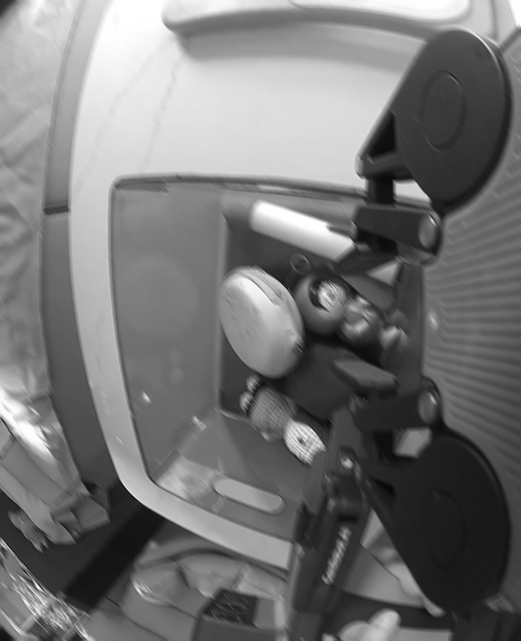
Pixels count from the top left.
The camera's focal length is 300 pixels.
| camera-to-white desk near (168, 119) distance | 11.1 inches |
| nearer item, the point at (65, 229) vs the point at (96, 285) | The point at (96, 285) |
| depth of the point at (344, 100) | 8.8 inches |
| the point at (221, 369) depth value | 13.9 inches |
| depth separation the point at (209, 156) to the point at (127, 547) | 28.2 inches |
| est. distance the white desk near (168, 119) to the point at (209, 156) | 3.3 inches |
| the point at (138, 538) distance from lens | 42.5 inches |
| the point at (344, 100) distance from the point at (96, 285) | 16.6 inches |
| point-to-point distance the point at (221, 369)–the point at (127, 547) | 54.1 inches |
